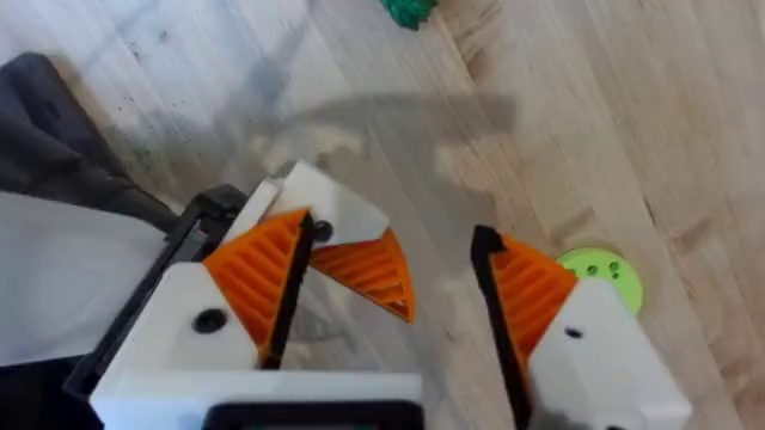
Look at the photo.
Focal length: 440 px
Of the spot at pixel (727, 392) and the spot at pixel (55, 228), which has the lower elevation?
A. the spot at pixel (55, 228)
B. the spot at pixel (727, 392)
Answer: B.
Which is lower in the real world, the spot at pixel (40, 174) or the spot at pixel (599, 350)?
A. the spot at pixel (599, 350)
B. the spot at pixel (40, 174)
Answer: B.
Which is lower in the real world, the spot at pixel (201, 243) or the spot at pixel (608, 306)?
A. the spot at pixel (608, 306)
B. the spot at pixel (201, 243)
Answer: B.
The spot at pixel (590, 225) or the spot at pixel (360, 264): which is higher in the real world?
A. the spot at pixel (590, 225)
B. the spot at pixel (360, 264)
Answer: B.
